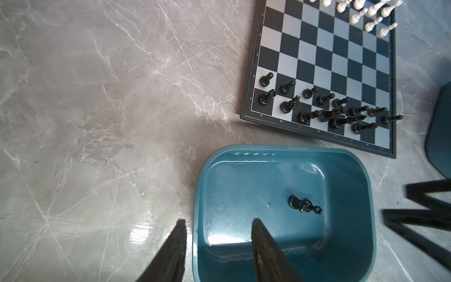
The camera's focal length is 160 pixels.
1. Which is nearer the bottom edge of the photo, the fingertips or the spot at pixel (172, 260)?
the spot at pixel (172, 260)
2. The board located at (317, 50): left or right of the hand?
right
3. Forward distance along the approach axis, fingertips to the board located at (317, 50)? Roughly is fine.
260 millimetres
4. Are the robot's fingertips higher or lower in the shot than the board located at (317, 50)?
lower
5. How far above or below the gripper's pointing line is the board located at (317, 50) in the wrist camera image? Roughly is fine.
up: 93 millimetres
